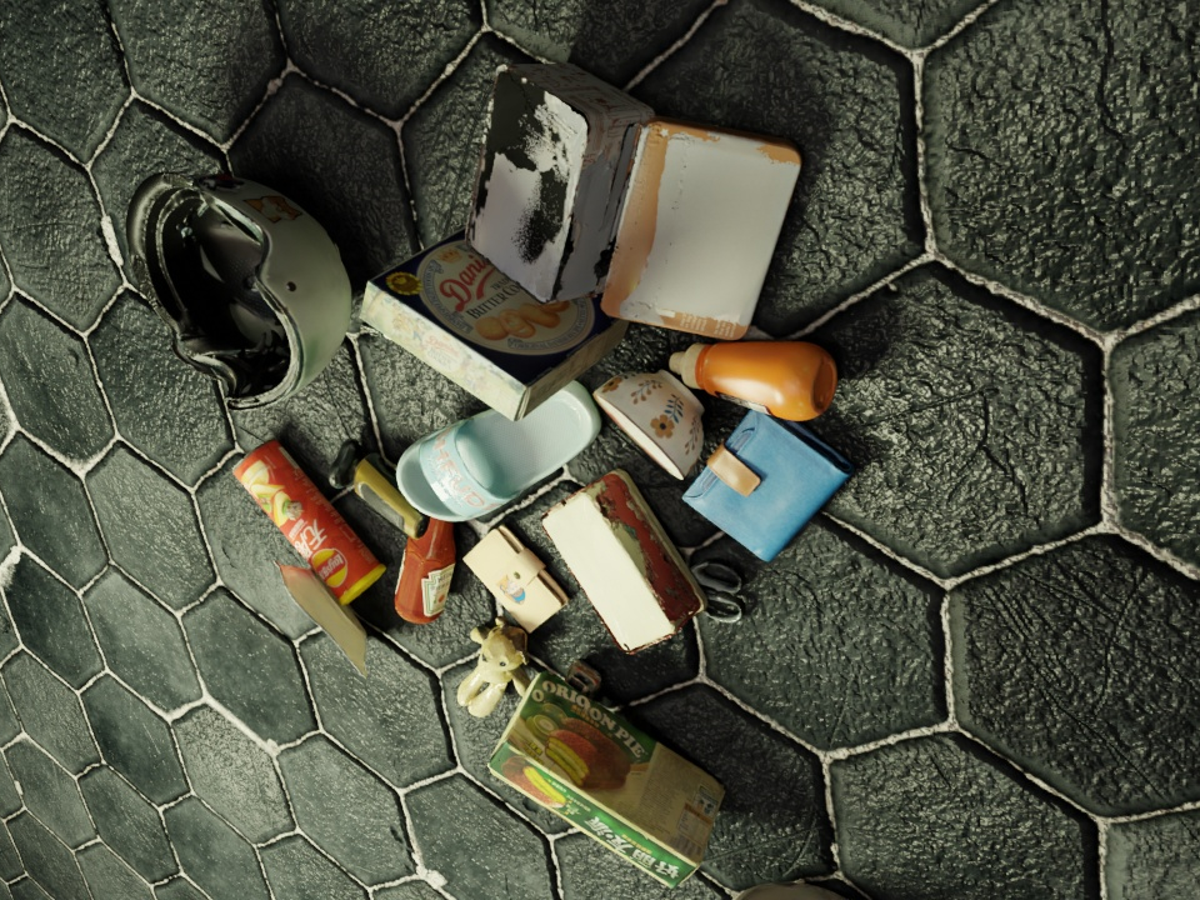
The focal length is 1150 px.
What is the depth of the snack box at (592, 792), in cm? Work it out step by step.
Edges: (511, 717), (708, 845)
Physical size: about 25.1 cm
Apparent size = sqrt((708 - 511)^2 + (845 - 717)^2) = 235 px
Distance = focal length * physical size / apparent size = 1150 * 25.1 / 235 = 122.8 cm
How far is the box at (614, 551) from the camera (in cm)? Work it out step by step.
Edges: (579, 491), (673, 636)
Physical size: about 17.1 cm
Apparent size = sqrt((673 - 579)^2 + (636 - 491)^2) = 173 px
Distance = focal length * physical size / apparent size = 1150 * 17.1 / 173 = 113.7 cm
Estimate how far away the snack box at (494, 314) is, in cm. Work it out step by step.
Edges: (405, 260), (579, 376)
Physical size: about 18.9 cm
Apparent size = sqrt((579 - 405)^2 + (376 - 260)^2) = 209 px
Distance = focal length * physical size / apparent size = 1150 * 18.9 / 209 = 104.0 cm
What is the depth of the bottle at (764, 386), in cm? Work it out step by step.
Edges: (669, 368), (837, 368)
Physical size: about 14.5 cm
Apparent size = 837 - 669 = 168 px
Distance = focal length * physical size / apparent size = 1150 * 14.5 / 168 = 99.3 cm
